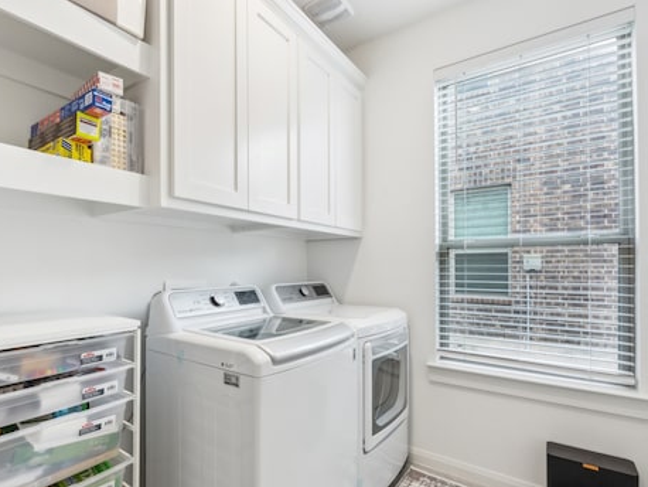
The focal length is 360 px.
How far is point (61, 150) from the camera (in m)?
1.13
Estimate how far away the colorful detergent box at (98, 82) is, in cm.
113.8
